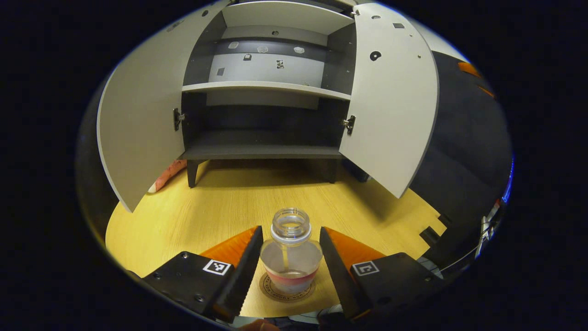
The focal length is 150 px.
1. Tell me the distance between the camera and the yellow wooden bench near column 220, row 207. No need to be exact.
Around 323 millimetres.
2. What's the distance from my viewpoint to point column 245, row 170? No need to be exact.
That's 487 millimetres.
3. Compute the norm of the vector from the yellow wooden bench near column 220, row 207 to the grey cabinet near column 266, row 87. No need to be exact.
Straight line: 346 millimetres.
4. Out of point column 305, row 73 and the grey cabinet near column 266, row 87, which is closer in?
The grey cabinet near column 266, row 87 sits closer.
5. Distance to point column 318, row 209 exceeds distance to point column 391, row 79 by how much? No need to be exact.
Depth difference is 159 millimetres.
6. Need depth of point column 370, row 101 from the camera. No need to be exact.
About 277 millimetres.
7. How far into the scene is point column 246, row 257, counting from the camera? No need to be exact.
Roughly 87 millimetres.
